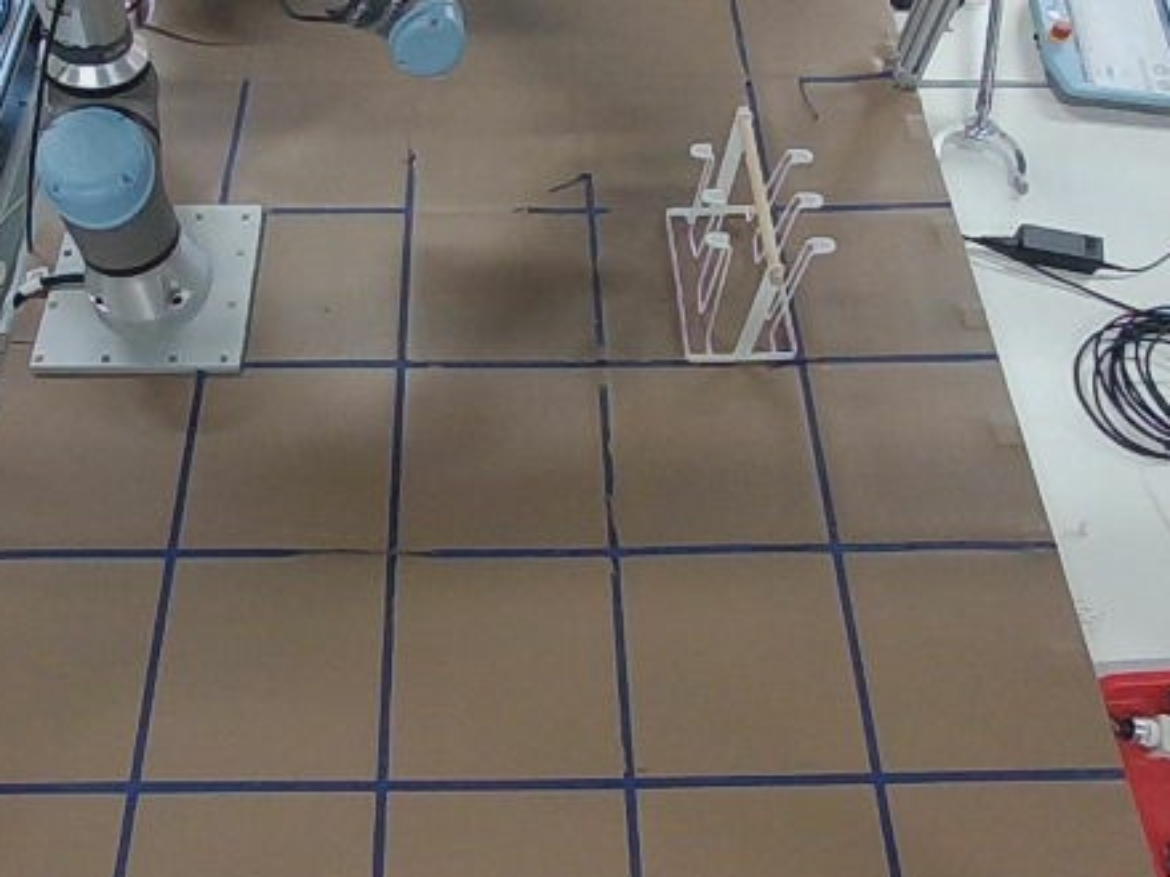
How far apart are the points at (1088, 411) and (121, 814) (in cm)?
119.4
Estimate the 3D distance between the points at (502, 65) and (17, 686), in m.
1.027
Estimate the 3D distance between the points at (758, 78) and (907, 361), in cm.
49.3
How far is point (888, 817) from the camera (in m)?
0.925
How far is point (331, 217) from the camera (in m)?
1.296
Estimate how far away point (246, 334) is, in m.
1.191
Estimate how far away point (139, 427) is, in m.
1.145
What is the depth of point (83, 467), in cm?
111.4
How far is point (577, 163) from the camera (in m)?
1.340
